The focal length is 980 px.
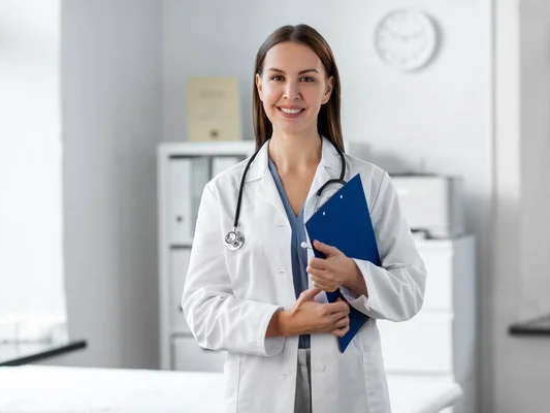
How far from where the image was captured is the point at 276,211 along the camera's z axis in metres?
1.53

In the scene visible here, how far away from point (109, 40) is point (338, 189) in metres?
3.31

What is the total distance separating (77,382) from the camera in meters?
2.60

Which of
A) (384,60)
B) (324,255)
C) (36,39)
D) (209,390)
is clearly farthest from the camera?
(384,60)

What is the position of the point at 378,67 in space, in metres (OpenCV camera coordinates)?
(0.51, -0.69, 4.89)

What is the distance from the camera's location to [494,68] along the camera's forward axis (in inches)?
184

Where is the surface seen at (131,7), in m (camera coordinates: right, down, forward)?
(-0.71, -0.98, 4.85)

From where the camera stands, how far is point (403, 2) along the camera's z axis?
4.83 m

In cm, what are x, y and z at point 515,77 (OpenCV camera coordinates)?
(114, -61, 463)

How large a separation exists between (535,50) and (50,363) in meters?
2.67

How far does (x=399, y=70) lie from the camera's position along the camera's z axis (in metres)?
4.85

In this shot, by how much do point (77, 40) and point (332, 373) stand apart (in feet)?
10.2

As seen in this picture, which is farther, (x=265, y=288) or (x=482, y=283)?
(x=482, y=283)

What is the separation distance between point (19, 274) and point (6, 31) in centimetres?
101

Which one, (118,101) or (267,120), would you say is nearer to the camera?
(267,120)

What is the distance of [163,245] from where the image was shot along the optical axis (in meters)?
4.65

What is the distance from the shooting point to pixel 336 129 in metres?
1.63

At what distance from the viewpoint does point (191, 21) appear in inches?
204

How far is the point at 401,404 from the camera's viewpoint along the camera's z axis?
2.30 meters

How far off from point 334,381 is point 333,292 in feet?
0.45

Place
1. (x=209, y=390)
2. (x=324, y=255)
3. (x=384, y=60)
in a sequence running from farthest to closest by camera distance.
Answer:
(x=384, y=60) > (x=209, y=390) > (x=324, y=255)

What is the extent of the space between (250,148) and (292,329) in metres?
3.13

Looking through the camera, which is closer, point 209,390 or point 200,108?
point 209,390
